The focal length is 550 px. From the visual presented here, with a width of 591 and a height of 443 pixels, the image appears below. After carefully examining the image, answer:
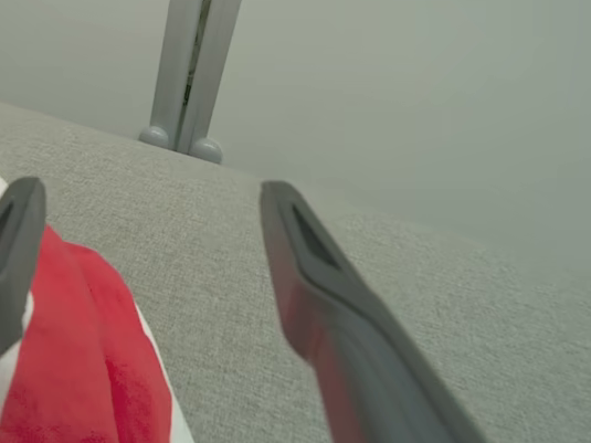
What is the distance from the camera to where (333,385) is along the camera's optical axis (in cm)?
8.0

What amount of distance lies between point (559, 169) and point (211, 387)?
0.573m

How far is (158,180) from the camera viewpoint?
335mm

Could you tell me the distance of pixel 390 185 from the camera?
70.6cm

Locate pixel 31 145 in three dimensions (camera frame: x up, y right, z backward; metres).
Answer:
(0.046, -0.165, -0.318)

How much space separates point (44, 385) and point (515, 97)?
609 millimetres

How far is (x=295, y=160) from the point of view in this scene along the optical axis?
0.692 meters

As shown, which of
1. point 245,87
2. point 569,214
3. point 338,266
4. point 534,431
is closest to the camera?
point 338,266

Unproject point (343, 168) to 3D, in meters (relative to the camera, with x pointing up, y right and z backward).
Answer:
(0.064, 0.054, -0.697)

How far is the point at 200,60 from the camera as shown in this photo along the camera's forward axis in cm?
62.7

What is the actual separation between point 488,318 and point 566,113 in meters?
0.405

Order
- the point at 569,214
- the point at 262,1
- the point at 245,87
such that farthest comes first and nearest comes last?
1. the point at 569,214
2. the point at 245,87
3. the point at 262,1

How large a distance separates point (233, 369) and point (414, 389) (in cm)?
16.8

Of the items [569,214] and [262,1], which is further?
[569,214]

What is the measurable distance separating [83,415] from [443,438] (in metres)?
0.103

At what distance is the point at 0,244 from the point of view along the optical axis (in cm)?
8.1

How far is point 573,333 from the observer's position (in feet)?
1.131

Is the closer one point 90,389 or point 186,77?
point 90,389

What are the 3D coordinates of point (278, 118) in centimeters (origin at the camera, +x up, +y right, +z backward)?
(12.1, -1.8, -66.4)

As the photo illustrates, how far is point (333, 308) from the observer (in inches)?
3.24

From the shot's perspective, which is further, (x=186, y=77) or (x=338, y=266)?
(x=186, y=77)

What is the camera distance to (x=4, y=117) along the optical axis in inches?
13.36

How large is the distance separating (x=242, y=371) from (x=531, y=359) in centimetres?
14.9
